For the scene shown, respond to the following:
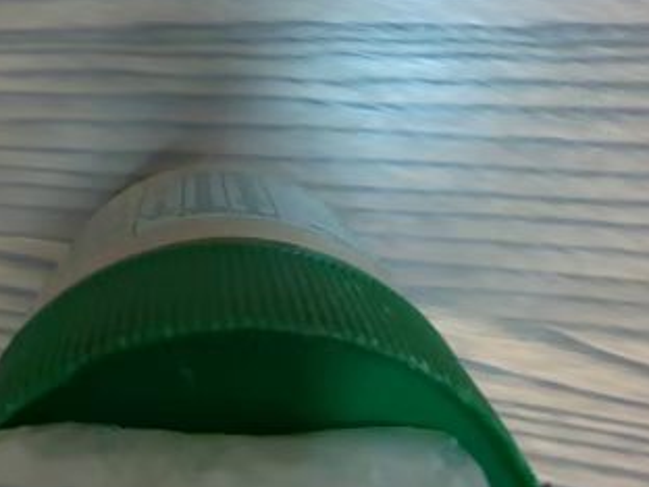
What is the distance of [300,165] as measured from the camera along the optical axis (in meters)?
0.182

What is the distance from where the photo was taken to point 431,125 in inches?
7.27

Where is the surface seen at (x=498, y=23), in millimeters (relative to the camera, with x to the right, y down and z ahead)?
(44, -56, 183)

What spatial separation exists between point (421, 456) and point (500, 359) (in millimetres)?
139

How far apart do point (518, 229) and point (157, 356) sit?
0.484 ft

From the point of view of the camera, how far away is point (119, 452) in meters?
0.059

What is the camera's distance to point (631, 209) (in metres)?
0.195

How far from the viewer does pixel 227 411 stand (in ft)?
0.208

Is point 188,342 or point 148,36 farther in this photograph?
point 148,36

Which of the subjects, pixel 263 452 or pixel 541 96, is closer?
pixel 263 452

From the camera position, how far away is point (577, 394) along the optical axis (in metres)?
0.202

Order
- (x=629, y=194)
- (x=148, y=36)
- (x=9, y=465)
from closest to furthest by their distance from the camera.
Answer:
(x=9, y=465), (x=148, y=36), (x=629, y=194)

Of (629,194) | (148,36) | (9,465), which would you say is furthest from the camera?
(629,194)

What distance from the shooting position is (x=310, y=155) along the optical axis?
0.182m

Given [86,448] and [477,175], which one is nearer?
[86,448]

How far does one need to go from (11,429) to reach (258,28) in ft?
0.447

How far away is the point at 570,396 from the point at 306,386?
0.158 m

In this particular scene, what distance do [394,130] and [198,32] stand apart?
0.187 feet

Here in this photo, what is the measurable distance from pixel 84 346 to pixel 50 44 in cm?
13.1

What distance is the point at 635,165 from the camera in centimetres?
19.3

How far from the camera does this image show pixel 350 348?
65 mm

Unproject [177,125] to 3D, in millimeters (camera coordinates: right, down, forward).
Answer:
(-39, -31, 176)

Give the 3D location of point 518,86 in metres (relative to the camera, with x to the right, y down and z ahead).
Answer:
(0.050, -0.041, 0.186)
